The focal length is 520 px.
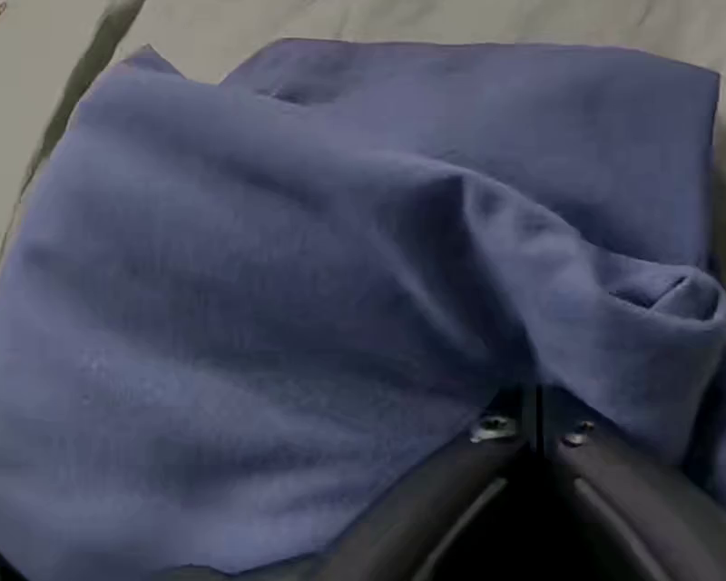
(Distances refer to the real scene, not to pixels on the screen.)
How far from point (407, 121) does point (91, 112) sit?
0.347ft

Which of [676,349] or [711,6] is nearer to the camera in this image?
[676,349]

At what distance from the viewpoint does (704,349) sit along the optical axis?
0.253 feet

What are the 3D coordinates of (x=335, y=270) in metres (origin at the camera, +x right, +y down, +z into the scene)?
(-0.006, -0.004, 0.115)

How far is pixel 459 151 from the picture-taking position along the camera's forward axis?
0.116 metres

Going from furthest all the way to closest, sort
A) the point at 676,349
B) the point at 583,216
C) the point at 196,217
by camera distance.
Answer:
the point at 196,217 > the point at 583,216 > the point at 676,349

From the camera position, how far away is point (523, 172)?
10.8 cm

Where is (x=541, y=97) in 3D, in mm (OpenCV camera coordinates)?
(40, -45, 108)

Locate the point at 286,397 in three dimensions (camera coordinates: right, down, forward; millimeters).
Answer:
(-19, 25, 122)

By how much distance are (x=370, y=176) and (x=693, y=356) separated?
0.073m

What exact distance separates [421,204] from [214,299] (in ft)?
0.188

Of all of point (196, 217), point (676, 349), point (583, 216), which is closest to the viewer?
point (676, 349)

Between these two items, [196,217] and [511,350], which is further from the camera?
[196,217]

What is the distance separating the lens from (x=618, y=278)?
9.1cm

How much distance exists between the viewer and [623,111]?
99 mm

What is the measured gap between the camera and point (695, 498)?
0.207ft

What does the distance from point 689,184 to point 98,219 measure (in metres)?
0.156

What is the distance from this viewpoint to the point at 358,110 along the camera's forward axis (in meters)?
0.139

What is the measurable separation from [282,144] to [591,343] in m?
0.081

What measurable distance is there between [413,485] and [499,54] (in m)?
0.102

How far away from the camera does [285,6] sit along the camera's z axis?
0.210 m

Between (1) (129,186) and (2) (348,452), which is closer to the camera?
(2) (348,452)

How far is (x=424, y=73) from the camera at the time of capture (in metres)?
0.132
